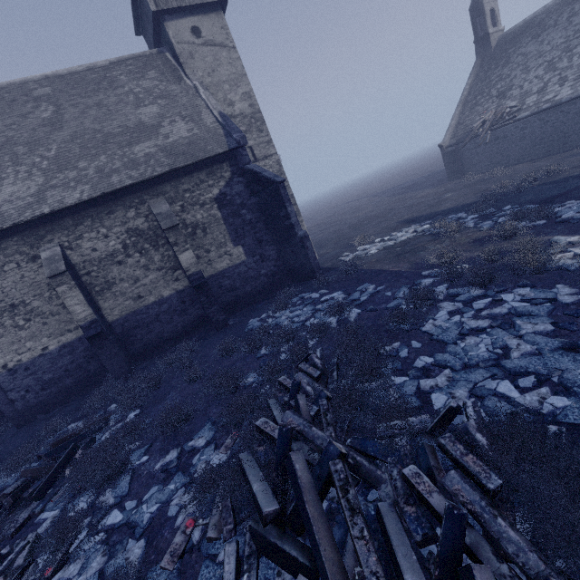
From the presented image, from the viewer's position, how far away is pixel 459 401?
4.47 meters

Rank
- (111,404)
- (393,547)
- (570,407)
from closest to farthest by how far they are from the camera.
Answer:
(393,547) < (570,407) < (111,404)

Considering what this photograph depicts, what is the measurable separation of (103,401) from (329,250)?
563 inches

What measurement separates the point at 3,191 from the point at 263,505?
14418 millimetres

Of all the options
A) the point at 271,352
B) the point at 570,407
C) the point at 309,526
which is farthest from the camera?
the point at 271,352

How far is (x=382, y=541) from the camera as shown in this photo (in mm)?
3168

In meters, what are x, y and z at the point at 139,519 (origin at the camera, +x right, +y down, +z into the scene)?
(-2.53, 3.85, 4.86)

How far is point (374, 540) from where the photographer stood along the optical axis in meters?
3.22

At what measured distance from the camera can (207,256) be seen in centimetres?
1336

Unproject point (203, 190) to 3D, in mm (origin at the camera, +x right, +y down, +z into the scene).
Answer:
(-3868, -4435, 12961)

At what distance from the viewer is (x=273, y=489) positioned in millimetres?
4043

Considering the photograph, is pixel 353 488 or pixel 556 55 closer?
pixel 353 488

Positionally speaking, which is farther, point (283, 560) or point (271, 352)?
point (271, 352)

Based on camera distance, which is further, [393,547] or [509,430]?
[509,430]

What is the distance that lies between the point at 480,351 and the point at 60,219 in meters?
14.2

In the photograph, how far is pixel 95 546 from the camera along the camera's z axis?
4.71 m

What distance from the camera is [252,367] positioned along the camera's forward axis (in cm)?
838

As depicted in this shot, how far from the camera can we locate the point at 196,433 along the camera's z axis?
655cm

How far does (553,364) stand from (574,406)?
855 mm

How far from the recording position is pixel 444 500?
3037 mm

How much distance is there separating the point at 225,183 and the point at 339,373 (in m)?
10.5

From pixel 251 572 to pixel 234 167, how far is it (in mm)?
13544

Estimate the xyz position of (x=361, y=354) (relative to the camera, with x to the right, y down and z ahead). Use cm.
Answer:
(160, 145, 651)
